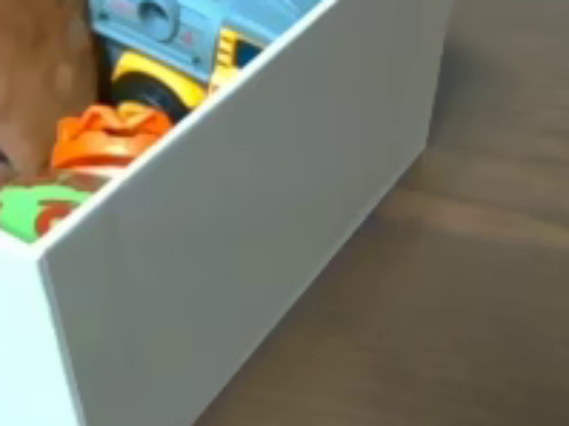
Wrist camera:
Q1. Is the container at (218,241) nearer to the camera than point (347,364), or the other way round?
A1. container at (218,241)

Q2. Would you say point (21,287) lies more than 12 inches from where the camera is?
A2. No

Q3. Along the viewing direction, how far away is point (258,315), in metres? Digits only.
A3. 0.269

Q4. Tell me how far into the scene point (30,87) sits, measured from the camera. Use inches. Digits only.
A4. 11.5

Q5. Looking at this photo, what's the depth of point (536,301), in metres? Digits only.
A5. 0.296

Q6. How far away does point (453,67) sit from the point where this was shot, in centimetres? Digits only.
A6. 38.9

